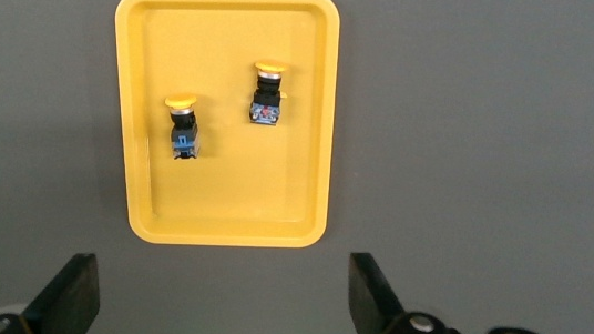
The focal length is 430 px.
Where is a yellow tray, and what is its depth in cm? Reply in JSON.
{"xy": [254, 190], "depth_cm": 58.9}
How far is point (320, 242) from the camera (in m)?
0.608
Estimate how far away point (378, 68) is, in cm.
53.9
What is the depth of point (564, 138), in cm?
55.2
